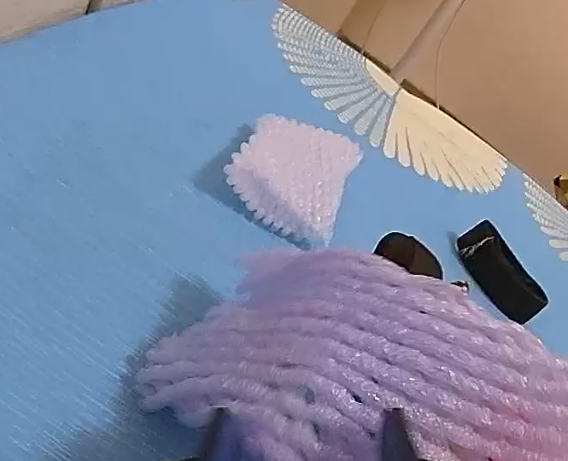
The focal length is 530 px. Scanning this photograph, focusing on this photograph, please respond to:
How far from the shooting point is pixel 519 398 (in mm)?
122

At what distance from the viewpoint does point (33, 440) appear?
12.7cm

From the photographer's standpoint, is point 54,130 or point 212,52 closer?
point 54,130

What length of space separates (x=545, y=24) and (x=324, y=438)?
147.9 centimetres

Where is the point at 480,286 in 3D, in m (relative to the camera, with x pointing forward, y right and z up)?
(0.321, 0.126, -0.034)

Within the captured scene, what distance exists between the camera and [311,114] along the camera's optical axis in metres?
0.365

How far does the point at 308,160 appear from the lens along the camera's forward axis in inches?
11.05

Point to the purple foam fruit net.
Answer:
(379, 367)

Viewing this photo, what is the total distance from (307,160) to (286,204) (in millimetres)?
44

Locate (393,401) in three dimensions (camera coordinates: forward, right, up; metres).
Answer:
(0.122, 0.027, -0.042)

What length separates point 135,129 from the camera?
0.248m

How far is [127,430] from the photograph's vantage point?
145 millimetres

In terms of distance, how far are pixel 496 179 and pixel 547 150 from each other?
116.1cm

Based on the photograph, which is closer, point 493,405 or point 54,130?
point 493,405

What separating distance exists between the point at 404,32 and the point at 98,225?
139.9cm

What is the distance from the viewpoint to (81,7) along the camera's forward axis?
11.65 inches

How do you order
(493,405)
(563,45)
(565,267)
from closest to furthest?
(493,405) → (565,267) → (563,45)

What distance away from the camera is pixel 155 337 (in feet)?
0.570
